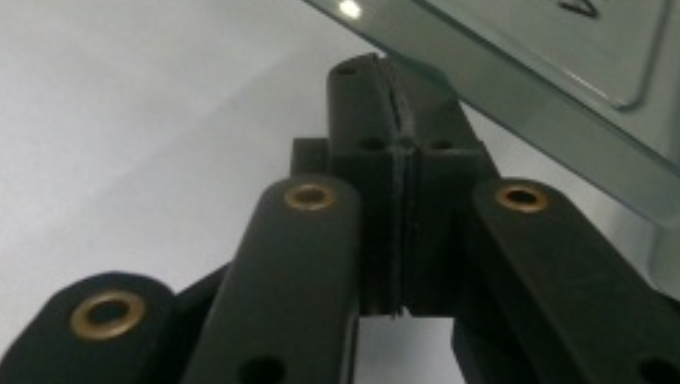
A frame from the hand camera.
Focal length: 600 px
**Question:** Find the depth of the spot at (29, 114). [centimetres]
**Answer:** 16.1cm

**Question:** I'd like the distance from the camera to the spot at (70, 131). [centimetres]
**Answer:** 16.2cm

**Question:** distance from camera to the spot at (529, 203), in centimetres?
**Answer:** 8.3cm

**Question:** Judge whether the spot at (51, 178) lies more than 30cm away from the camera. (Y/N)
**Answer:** N

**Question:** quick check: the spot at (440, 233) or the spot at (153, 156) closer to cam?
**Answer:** The spot at (440, 233)

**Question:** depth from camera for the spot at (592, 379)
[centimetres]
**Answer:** 5.5cm

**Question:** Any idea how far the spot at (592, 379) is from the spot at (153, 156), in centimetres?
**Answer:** 13.6cm

